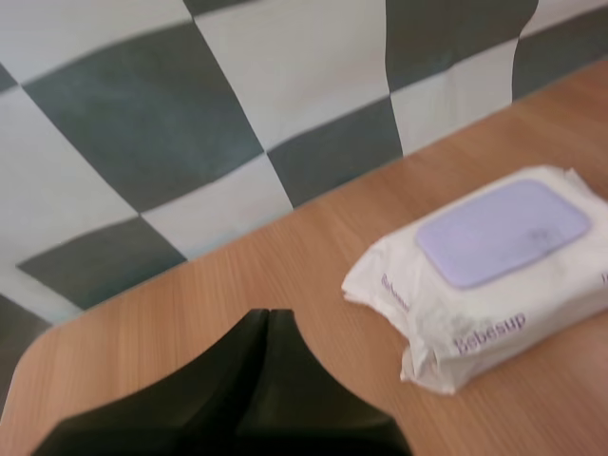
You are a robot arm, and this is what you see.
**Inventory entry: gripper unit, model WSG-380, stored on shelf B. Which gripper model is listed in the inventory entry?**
The listed gripper model is WSG-380.

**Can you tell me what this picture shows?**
A white pack of wipes lies on a wooden surface beside a dark-and-white checkered area, with a dark gripper part at the bottom edge.

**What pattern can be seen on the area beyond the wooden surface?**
It has a checkered pattern of dark greenish-grey and white squares.

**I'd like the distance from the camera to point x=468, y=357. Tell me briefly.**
The distance from the camera to point x=468, y=357 is 250 mm.

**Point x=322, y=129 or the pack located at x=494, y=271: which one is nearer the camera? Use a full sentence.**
Of point x=322, y=129 and the pack located at x=494, y=271, the lower depth value goes to the pack located at x=494, y=271.

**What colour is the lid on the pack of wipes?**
Light purple

